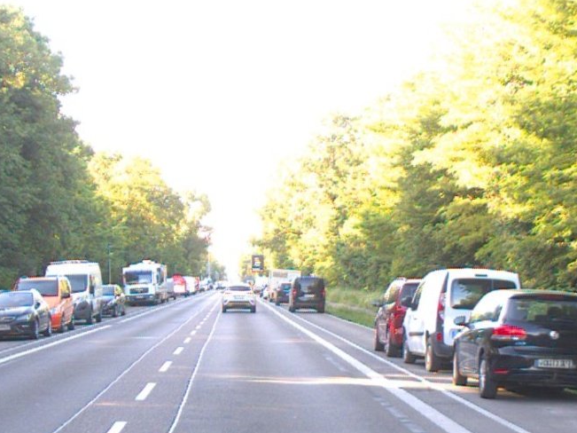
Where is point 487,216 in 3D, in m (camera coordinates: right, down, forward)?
(8.26, -0.01, 59.81)

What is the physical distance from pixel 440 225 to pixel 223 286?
16.8 m

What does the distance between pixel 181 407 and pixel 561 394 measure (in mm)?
5867

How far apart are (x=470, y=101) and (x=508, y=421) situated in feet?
149

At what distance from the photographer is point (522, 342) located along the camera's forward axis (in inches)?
763

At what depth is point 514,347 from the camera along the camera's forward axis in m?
19.4

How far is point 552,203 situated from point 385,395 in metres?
25.0

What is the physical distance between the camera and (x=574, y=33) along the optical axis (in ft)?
140

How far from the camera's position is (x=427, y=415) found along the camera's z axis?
53.4ft

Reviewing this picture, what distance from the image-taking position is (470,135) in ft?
193

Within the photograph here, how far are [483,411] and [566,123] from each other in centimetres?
2207

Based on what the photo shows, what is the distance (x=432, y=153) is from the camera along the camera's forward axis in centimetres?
5978

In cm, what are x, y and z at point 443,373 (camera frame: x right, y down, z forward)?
(262, 253, 2418)

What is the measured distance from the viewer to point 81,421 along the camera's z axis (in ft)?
50.4

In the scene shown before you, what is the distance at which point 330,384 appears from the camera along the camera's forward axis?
20.8 m

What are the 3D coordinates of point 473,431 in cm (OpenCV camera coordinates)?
(191, 211, 1471)

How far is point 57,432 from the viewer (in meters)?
14.4
